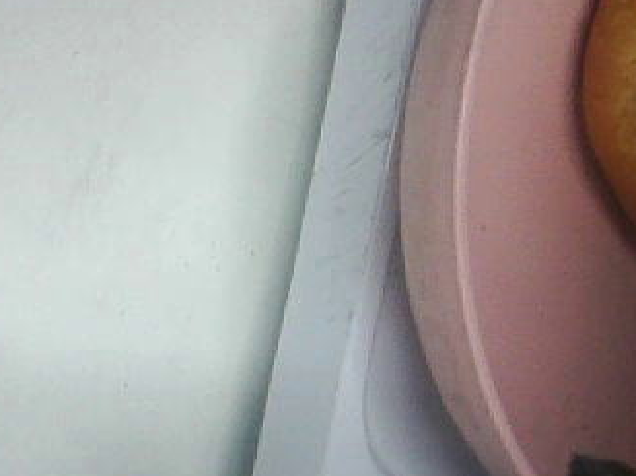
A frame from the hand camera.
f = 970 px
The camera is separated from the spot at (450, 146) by 20.4 cm.
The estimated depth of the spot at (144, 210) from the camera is 25.1 cm.
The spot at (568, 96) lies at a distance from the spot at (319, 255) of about 7.9 cm.
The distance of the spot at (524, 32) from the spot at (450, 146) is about 6.4 cm.
